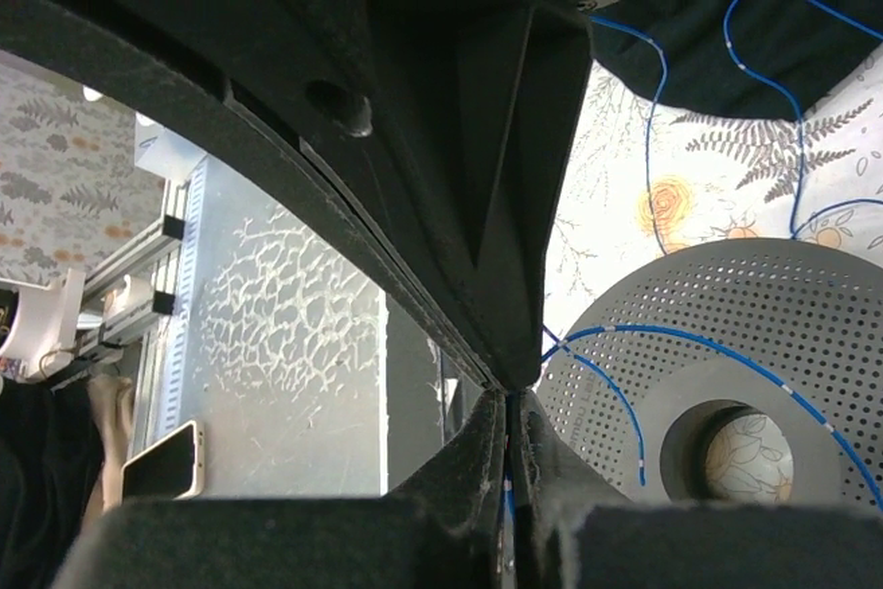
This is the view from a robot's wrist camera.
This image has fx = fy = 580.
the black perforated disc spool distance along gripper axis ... 8.1 centimeters
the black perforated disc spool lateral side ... right
